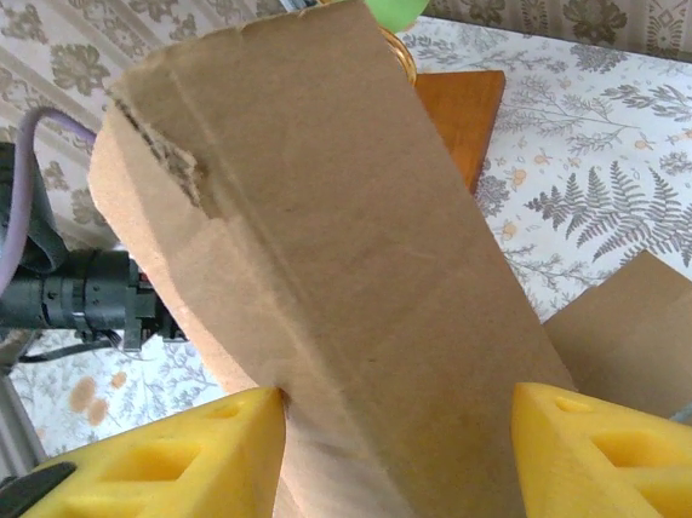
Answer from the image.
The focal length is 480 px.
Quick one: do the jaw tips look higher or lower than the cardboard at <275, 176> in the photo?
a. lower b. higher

a

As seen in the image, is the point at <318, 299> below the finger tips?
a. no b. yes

a

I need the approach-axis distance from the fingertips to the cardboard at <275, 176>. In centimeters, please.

0.9 cm

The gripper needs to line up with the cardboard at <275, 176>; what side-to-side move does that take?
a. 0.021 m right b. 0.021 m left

b

